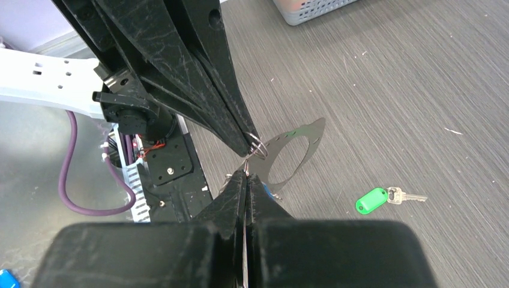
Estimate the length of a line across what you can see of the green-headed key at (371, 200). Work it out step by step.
True size ≈ 5.0 cm
Endpoints: (357, 210), (386, 191)
Size in the image = sqrt((386 - 357)^2 + (210 - 191)^2) = 35 px
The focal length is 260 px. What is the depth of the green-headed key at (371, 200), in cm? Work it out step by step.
Depth = focal length * true size / size in the image = 260 * 5.0 / 35 = 37.1 cm
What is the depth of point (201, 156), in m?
0.43
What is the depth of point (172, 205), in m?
0.41
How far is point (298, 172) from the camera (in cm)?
39.7
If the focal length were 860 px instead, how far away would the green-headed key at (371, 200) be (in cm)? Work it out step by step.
Depth = focal length * true size / size in the image = 860 * 5.0 / 35 = 122.9 cm
